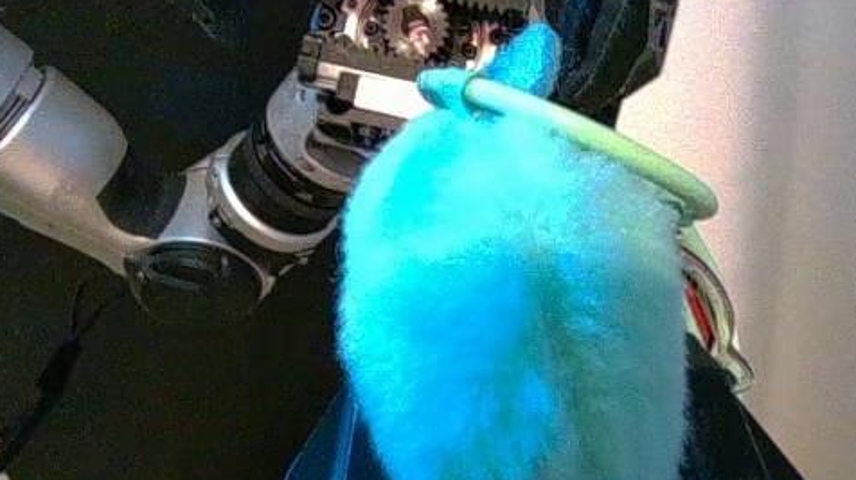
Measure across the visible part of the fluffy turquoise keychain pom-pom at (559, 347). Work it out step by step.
True size ≈ 3.4 cm
Edges: (339, 339), (686, 352)
Size in pixels = √((686 − 339)² + (352 − 339)²) = 347 px
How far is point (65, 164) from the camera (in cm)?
29.2
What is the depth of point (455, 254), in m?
0.066
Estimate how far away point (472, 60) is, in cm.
15.4
